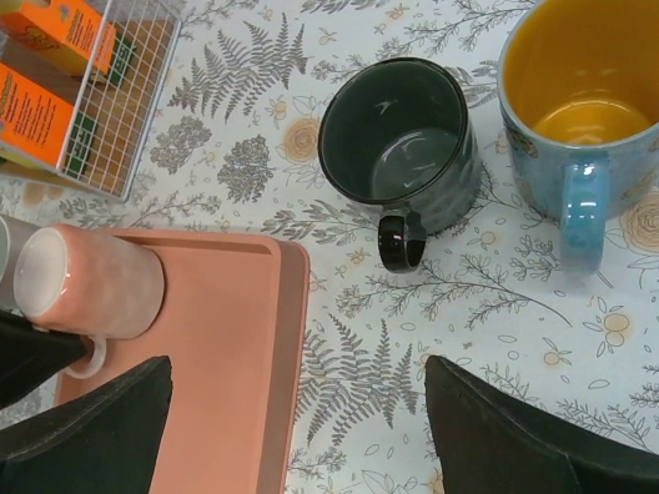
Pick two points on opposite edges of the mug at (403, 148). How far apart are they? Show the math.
Physical size ≈ 11.6 cm
Endpoints: (355, 75), (453, 224)
Size in the image = √((453 − 355)² + (224 − 75)²) = 178 px
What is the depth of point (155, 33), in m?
0.50
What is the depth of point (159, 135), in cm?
49.4
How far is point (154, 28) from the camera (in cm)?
50.4
